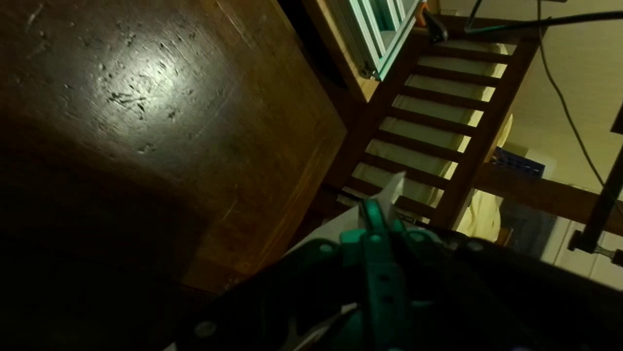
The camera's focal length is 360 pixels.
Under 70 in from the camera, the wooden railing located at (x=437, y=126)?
Yes
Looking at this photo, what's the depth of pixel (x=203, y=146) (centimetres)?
Around 39.5 cm
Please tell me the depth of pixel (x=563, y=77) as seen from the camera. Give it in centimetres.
Around 213.9 cm
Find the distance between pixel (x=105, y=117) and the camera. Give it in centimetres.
Around 30.3 cm
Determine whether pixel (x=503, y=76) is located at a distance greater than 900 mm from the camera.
Yes
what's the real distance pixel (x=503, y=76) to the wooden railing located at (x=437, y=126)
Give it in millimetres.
Around 268 mm
